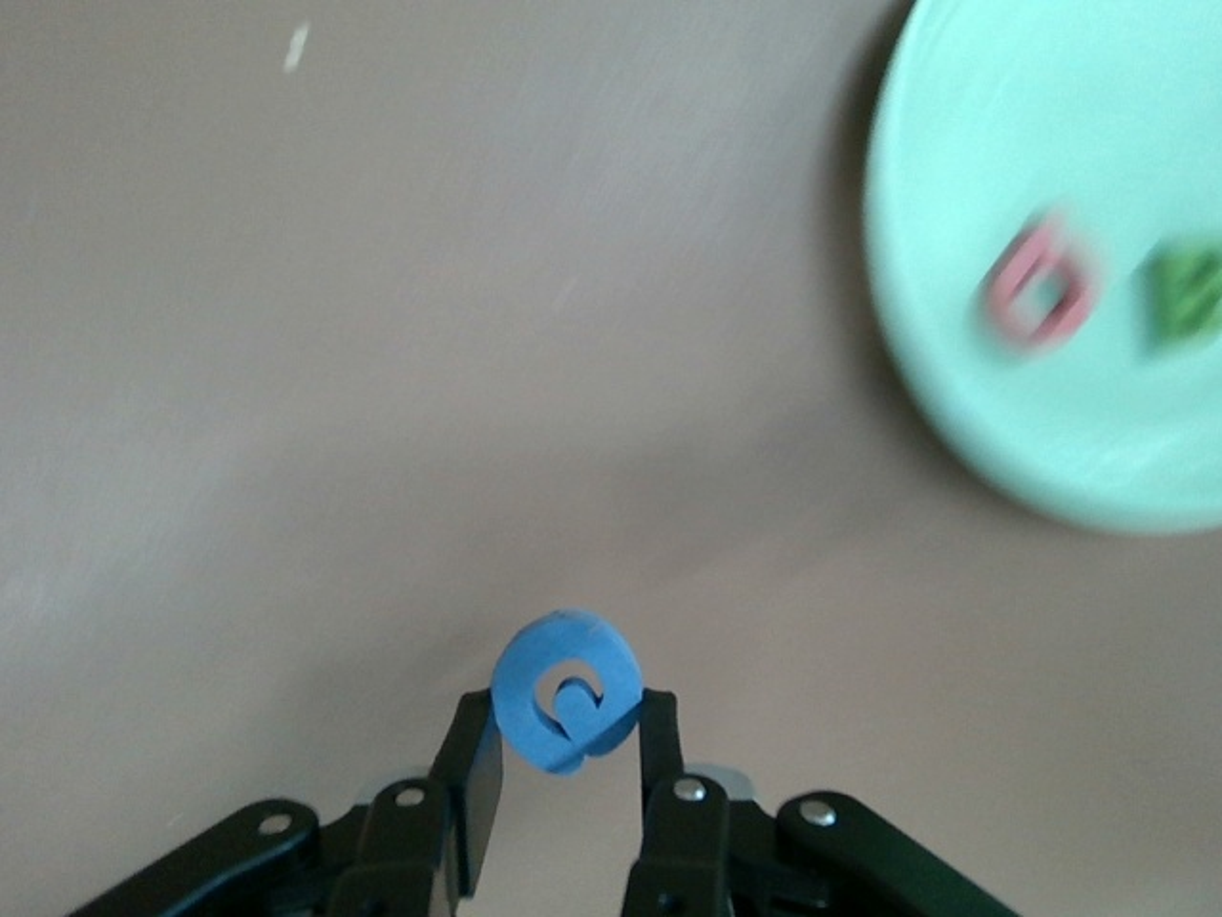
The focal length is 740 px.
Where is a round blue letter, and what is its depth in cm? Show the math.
Position in the image: (569, 692)
Opposite edges: (511, 746), (620, 637)
Size in the image = √((620 − 511)² + (746 − 637)²) = 154 px
Real size ≈ 3.1 cm
Distance from the camera = focal length × real size / size in the image = 740 × 3.1 / 154 = 14.9 cm
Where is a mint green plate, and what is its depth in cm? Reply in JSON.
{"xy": [955, 383], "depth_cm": 21.3}
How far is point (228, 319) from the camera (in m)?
0.211
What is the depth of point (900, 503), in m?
0.238
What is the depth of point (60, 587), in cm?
21.9
